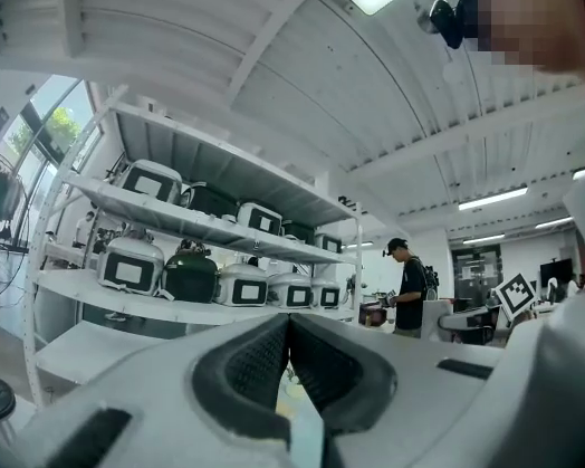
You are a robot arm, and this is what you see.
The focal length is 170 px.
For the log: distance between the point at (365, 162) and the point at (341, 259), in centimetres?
~179.3cm
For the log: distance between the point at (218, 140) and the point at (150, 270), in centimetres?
~76.2cm
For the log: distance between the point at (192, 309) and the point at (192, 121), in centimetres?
~276.2cm
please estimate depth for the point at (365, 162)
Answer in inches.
~90.5in
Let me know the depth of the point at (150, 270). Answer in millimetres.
~653mm
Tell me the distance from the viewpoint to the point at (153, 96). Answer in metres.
~1.021m
